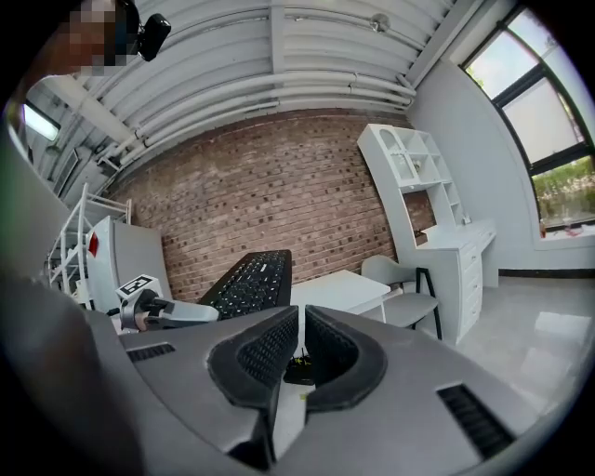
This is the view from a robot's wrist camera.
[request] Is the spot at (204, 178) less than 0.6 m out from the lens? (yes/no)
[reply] no
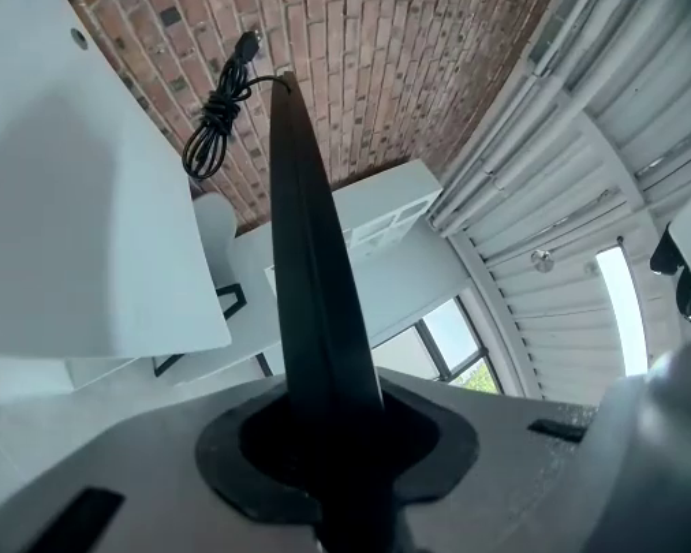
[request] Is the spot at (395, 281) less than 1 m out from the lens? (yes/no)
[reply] no
